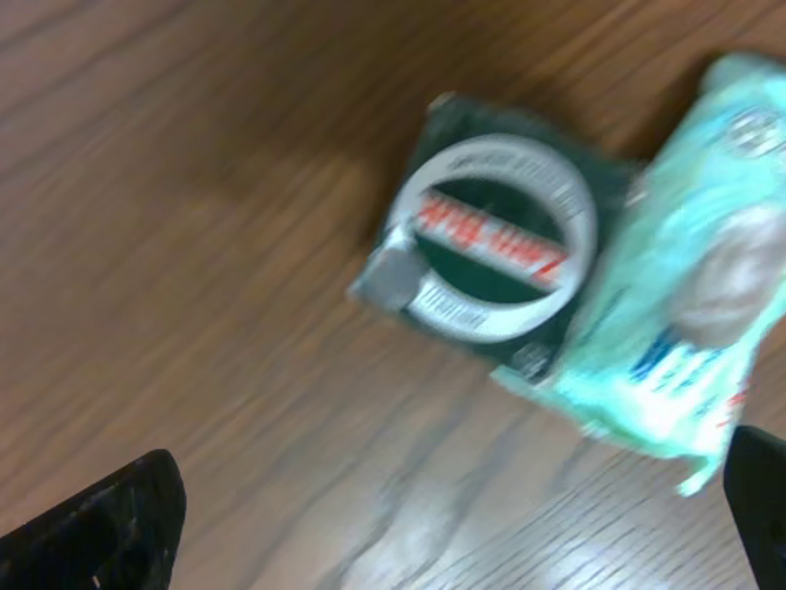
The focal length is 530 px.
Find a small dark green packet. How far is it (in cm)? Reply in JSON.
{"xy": [508, 202], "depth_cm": 14.7}
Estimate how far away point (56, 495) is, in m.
0.185
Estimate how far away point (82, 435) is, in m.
0.183
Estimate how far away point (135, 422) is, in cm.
18.2
